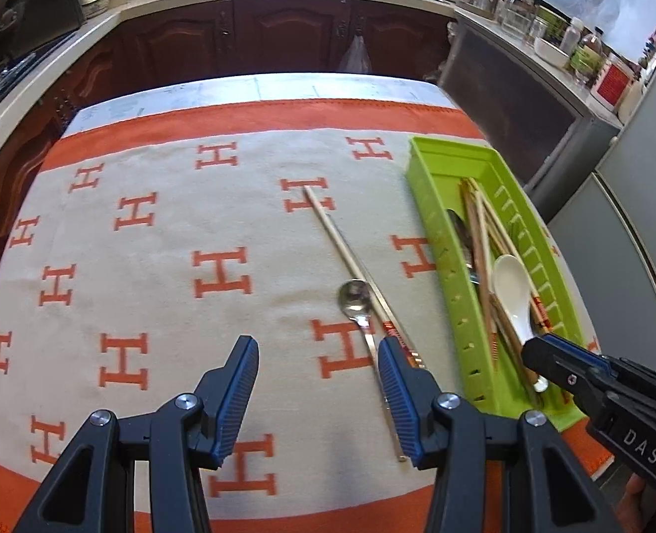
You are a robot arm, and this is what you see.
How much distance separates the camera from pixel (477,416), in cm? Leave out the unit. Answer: 6.9
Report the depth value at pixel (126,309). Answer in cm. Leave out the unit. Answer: 20.8
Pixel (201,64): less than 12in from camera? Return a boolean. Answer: false
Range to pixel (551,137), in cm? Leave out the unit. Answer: 53.8
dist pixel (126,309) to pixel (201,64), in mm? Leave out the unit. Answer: 876
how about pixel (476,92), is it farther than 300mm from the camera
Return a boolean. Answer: true
